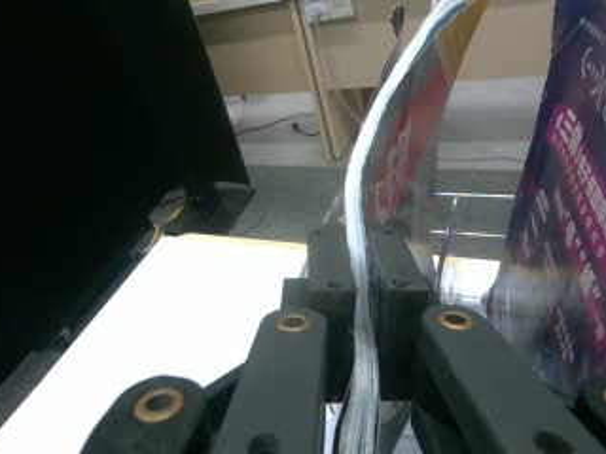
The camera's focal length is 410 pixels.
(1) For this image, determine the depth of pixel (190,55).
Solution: Pixel (190,55) sits about 1.285 m away.
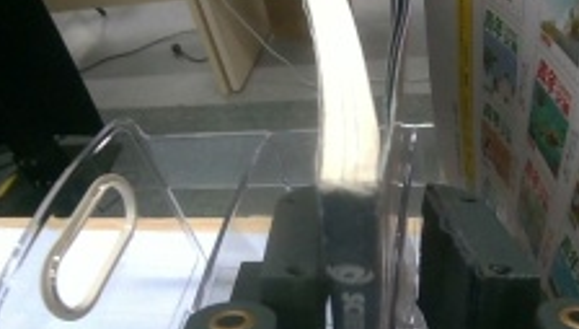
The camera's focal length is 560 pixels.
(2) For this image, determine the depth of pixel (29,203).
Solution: Pixel (29,203) sits about 1.583 m away.
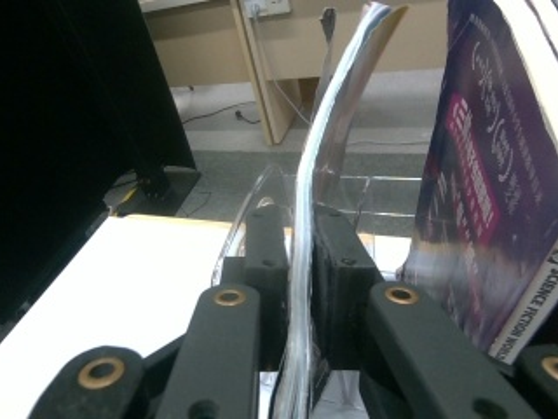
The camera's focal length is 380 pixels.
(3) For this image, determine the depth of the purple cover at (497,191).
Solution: The purple cover at (497,191) sits about 0.140 m away.
